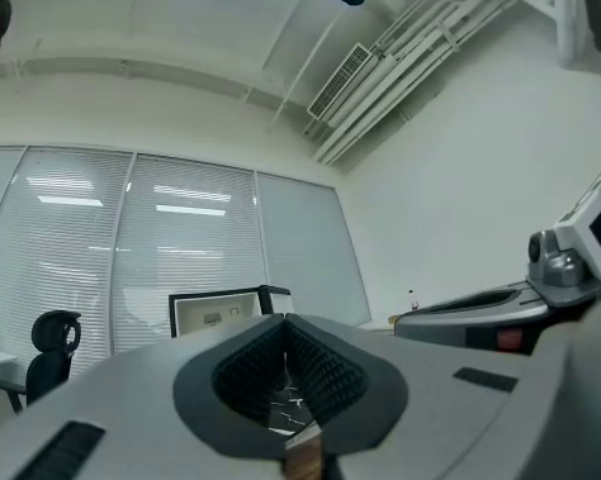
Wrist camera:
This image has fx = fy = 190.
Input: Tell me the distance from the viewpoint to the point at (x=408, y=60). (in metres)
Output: 1.098 metres
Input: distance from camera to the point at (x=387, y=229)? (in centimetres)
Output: 200.8 centimetres
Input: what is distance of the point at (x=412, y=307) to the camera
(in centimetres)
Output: 169.3 centimetres
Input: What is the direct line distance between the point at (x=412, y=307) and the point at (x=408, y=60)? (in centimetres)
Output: 220.3 centimetres
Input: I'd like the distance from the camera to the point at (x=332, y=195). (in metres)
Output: 2.370 metres
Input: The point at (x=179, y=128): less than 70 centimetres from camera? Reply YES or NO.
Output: NO
